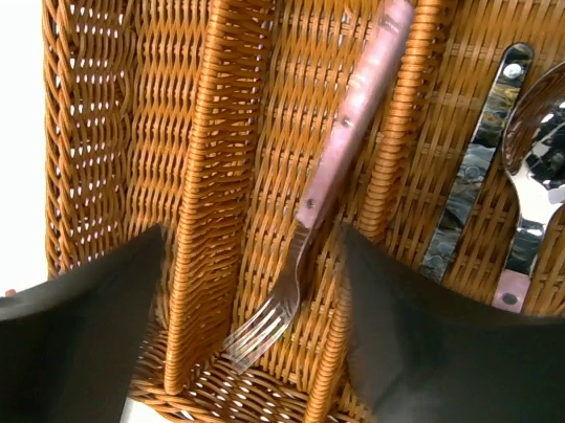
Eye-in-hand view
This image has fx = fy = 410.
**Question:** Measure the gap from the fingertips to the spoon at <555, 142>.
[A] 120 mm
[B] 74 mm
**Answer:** A

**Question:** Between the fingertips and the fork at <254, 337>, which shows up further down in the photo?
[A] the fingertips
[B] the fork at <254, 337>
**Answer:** B

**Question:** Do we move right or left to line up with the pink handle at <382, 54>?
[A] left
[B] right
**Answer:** B

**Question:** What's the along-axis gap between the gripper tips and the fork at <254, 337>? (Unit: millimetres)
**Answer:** 12 mm

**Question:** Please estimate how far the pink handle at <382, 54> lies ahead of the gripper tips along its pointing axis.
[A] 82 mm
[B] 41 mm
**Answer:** A

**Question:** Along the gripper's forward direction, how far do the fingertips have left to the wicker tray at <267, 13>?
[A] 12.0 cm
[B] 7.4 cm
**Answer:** A

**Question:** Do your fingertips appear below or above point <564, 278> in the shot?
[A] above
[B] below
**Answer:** A

